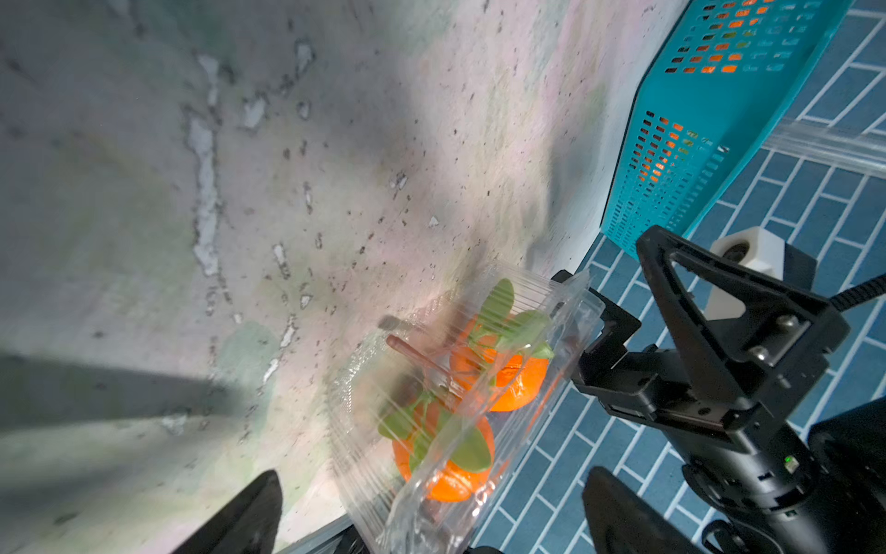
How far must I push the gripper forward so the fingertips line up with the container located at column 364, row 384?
About 4.8 centimeters.
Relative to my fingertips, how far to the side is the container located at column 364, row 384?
Left 3.2 centimeters.
